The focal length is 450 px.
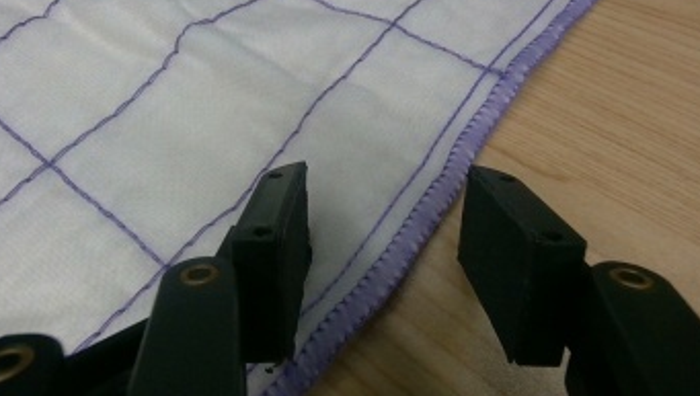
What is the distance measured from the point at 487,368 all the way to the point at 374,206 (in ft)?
0.15

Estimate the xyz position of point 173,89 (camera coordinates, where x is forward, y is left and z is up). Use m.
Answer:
(0.128, 0.052, 0.032)

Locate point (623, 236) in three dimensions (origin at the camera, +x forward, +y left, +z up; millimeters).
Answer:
(115, -70, -10)

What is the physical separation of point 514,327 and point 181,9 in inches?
5.30

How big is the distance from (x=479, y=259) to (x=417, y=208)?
3.3 centimetres

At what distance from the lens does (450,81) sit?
13.5 centimetres

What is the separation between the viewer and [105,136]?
12.2cm

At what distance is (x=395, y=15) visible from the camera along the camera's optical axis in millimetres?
146

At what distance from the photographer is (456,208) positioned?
0.386 feet

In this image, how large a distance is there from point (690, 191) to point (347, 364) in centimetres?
10.2

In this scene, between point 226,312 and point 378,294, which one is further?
point 378,294

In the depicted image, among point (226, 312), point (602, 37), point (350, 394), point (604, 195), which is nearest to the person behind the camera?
point (226, 312)

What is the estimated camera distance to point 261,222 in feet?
0.25

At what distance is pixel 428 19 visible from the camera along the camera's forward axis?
0.479ft

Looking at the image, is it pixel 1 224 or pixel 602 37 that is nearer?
pixel 1 224

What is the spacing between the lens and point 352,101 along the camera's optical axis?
12.9cm

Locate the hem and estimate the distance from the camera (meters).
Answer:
(421, 224), 0.114 meters

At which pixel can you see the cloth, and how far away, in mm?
(163,91), 128 mm

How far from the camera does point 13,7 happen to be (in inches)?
5.73
